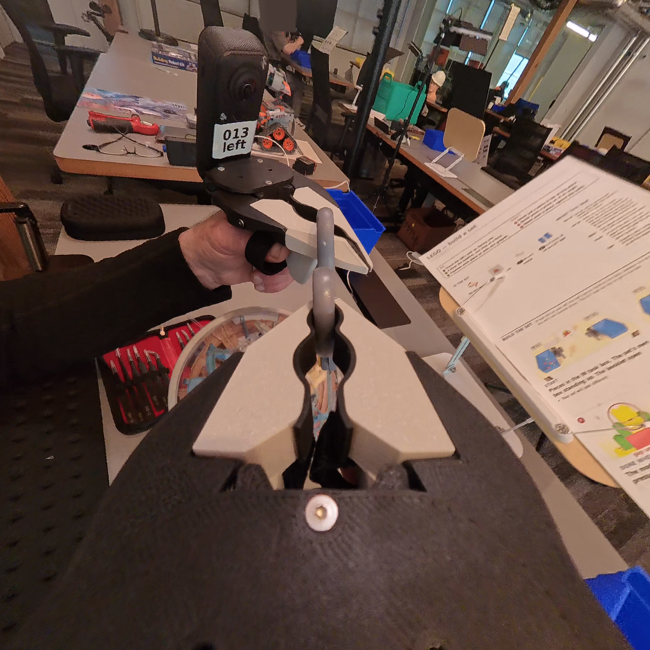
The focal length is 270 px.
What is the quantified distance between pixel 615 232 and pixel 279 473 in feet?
1.784

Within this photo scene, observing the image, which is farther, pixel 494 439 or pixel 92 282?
pixel 92 282

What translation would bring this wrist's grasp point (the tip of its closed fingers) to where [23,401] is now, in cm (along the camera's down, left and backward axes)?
(11.1, 37.9, -19.1)

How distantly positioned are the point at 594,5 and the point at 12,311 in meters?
9.085

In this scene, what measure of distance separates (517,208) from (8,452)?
77.7cm

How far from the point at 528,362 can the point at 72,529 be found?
572mm

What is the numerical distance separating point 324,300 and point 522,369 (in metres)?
0.379

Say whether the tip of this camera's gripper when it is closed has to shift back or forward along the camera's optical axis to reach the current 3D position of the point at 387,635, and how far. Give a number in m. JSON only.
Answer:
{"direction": "back", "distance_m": 0.115}

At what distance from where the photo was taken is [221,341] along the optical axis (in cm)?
32.2

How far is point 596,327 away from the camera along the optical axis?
13.87 inches

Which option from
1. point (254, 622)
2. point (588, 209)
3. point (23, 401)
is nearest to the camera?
point (254, 622)

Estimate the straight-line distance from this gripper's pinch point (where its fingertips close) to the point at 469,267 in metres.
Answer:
0.403

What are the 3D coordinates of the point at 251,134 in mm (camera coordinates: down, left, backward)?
(-163, 63, -234)

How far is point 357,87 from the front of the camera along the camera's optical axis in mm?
2698

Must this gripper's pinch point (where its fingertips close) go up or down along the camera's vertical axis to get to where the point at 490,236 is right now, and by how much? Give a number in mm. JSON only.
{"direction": "up", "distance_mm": 136}

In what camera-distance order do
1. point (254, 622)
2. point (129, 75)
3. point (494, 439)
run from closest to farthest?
point (254, 622), point (494, 439), point (129, 75)

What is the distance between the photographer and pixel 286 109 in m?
0.877

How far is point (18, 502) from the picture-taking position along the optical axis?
11.14 inches

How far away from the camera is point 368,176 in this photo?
3490 millimetres

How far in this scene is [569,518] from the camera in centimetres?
43.4

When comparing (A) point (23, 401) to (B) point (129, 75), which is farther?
(B) point (129, 75)

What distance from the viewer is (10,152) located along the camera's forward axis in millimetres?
2046

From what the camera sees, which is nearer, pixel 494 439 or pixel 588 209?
pixel 494 439

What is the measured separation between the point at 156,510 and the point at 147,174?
33.48 inches

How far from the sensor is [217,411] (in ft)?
0.239

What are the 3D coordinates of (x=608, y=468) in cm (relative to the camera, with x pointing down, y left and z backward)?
(16.0, -31.5, -30.3)

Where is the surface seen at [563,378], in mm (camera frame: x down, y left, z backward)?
(69, -307, -350)
